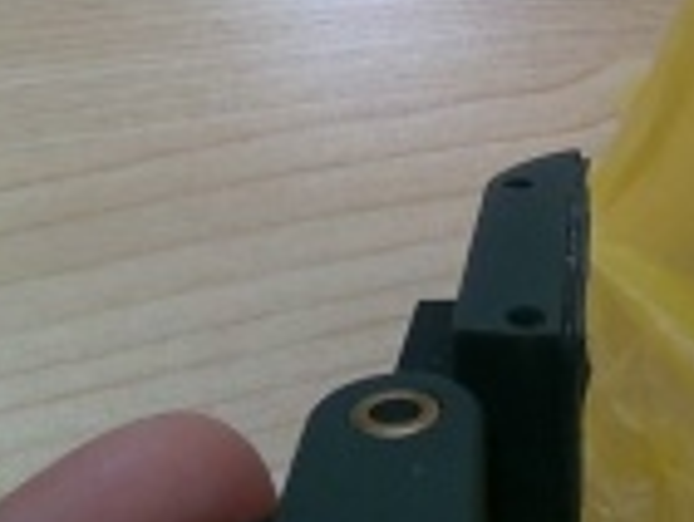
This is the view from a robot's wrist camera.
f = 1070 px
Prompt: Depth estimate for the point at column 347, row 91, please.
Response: 17.8 centimetres

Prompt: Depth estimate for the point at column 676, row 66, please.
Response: 18.0 centimetres

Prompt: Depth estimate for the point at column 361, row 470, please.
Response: 6.8 centimetres

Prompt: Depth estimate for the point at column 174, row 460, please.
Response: 8.0 centimetres

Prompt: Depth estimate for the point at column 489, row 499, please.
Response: 7.4 centimetres

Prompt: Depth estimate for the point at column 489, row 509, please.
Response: 7.3 centimetres

